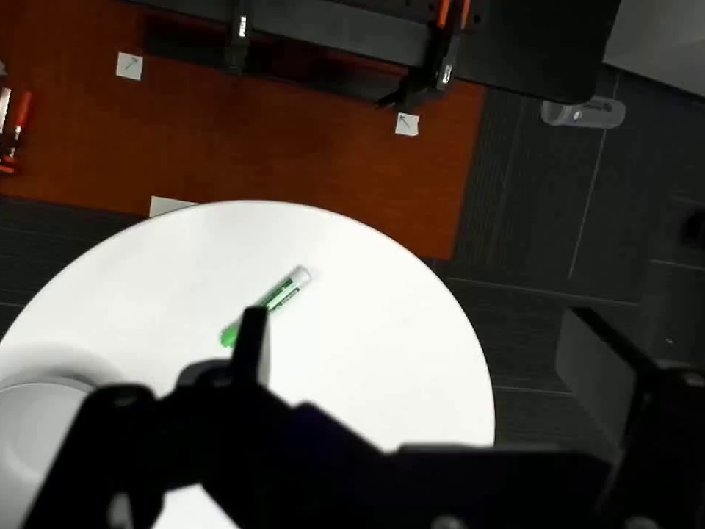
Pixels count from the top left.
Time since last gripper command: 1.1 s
How far off is point (317, 192) from whoever took this picture, in inches? Digits only.

51.5

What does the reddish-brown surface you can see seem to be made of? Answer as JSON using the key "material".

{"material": "wood"}

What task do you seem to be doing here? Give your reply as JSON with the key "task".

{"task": "reaching for the green marker, perhaps to pick it up"}

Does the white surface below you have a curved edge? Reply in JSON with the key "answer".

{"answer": "yes"}

closer one? point (526, 198) / point (458, 356)

point (458, 356)

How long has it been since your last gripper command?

It has been 1.1 s since my last gripper command.

Which one is deeper in the image, point (250, 132) or point (15, 468)?

point (250, 132)

Let me know the depth of the marker at (283, 294). Report lengths in inches. Digits only.

22.7

